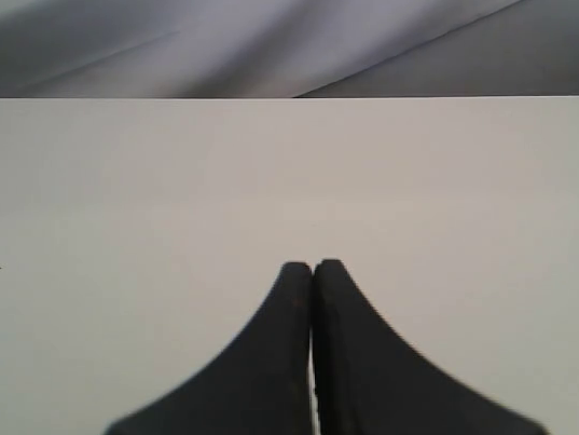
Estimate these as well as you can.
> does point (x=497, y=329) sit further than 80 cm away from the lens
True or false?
false
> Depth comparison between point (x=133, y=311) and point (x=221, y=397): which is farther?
point (x=133, y=311)
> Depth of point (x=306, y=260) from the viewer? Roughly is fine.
42 cm
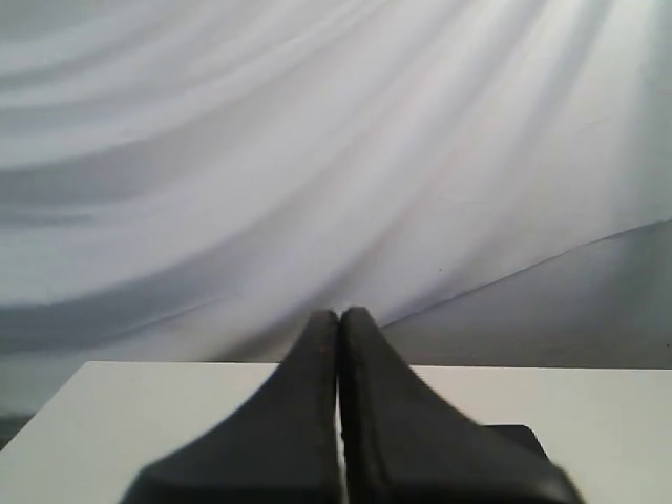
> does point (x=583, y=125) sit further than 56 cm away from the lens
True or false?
true
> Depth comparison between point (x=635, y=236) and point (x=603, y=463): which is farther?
point (x=635, y=236)
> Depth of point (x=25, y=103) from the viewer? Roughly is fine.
97 cm
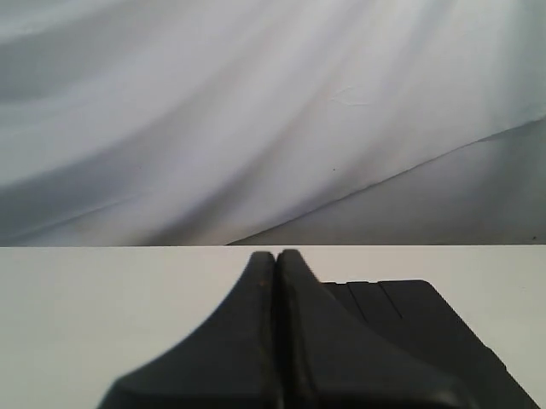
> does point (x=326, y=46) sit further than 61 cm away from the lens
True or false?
true
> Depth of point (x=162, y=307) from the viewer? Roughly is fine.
54 cm
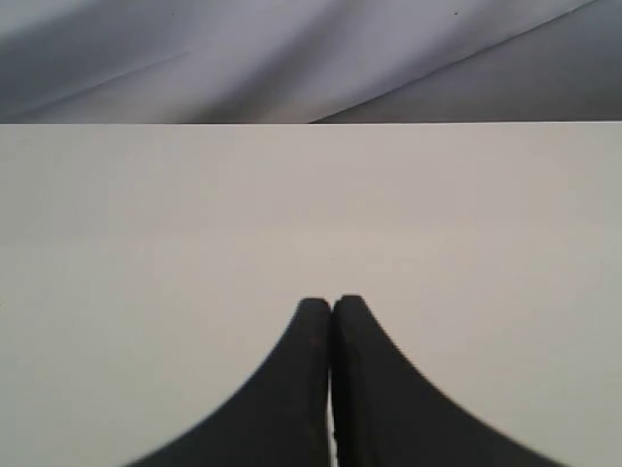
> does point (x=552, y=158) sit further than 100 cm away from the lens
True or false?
false
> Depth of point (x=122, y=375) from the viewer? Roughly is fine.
36 cm
